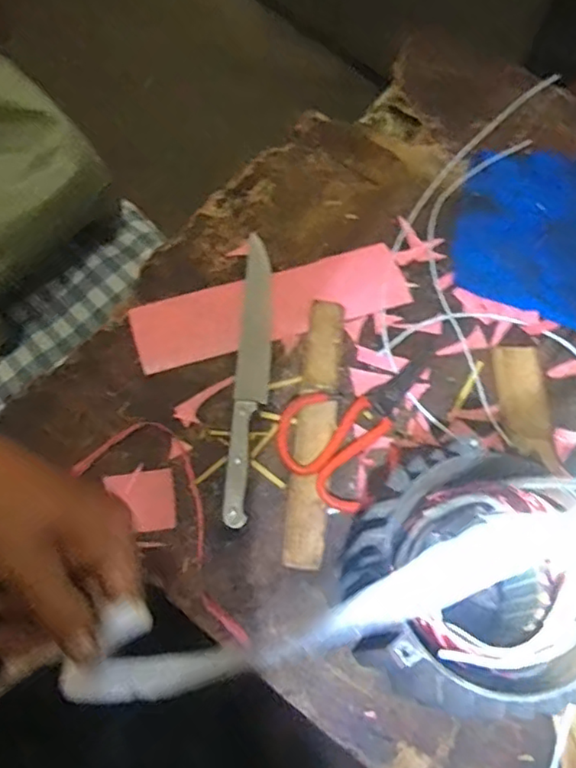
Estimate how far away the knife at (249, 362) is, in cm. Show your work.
Opposite edges: (264, 244), (237, 529)
True span across the line of sight ~ 26.3 cm
Span in pixels = sqrt((264 - 237)**2 + (529 - 244)**2) = 286 px
Focal length ~ 610 px
Depth = focal length * true span / span in pixels = 610 * 26.3 / 286 = 56.1 cm
